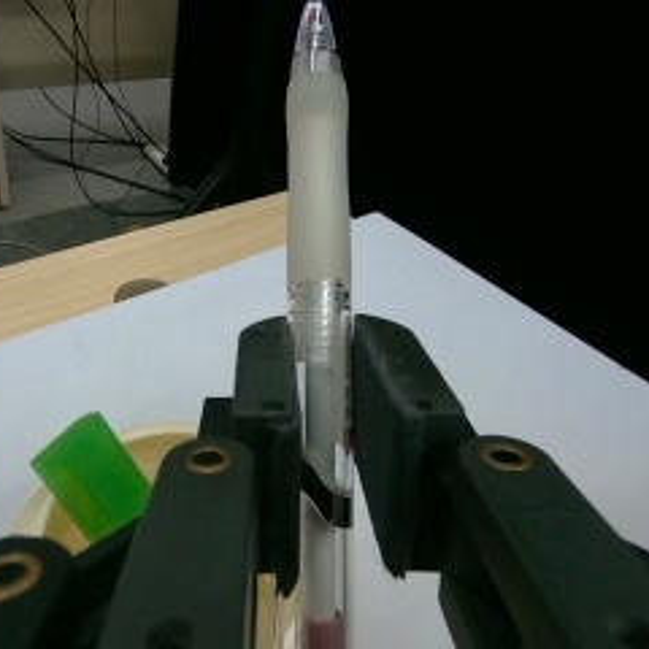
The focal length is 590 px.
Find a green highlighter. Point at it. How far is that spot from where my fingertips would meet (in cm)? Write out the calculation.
Where the fingertips would meet: at (326, 358), depth ≈ 11.2 cm
Green highlighter: at (85, 466), depth ≈ 16.6 cm
Ahead = object depth - fingertip depth = 16.6 - 11.2 = 5.4 cm
Right of the fingertips ≈ -6.3 cm
Down from the fingertips ≈ 3.4 cm
Distance = sqrt(ahead^2 + right^2 + down^2) = sqrt(5.4^2 + (-6.3)^2 + 3.4^2) = 9.0 cm
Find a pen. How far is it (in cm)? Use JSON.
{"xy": [317, 244], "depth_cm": 8.7}
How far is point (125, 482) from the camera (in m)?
0.173
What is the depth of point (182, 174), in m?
1.639
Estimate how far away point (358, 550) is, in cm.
28.5
